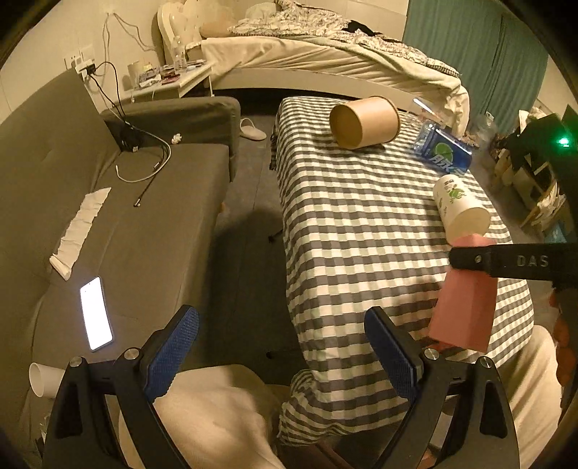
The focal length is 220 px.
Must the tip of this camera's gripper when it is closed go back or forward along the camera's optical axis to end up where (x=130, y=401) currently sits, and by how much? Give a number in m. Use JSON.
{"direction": "back", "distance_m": 0.086}

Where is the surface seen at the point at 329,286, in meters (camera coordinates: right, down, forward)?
(0.043, 0.035, 0.194)

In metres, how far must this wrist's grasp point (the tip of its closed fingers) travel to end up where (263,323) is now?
0.60

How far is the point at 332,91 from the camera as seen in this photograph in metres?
1.09

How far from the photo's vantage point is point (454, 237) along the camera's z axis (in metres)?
0.21

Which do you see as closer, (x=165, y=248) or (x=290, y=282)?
(x=290, y=282)

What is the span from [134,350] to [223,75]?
147.4 centimetres

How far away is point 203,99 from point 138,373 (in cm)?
76.2

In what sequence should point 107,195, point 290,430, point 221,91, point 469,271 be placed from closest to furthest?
point 469,271 → point 290,430 → point 107,195 → point 221,91

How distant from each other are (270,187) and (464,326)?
0.95 m

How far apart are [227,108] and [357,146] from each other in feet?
1.60

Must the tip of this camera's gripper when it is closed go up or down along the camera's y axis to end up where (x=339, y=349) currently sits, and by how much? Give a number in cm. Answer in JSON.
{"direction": "down", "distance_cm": 4.9}

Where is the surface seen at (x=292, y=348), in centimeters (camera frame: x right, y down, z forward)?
(3.8, 31.8, 64.9)

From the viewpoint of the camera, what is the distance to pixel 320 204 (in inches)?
9.52

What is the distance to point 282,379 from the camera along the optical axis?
1.965ft

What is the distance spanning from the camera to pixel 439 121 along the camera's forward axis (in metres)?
0.36

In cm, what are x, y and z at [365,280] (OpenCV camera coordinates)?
(8.1, 3.1, 19.9)

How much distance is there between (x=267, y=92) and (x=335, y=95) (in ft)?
1.58

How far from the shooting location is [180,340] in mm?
90

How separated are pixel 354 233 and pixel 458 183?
6.65 inches

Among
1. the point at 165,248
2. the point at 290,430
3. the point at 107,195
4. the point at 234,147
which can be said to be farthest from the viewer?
the point at 234,147

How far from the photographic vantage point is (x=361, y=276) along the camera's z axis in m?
0.20

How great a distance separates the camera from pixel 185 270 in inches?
16.76

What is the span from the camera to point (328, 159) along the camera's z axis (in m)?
0.29

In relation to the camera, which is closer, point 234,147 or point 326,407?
point 326,407

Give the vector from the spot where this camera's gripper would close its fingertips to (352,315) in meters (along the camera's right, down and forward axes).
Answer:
(0.063, 0.025, 0.050)

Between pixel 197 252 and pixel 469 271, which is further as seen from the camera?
pixel 197 252
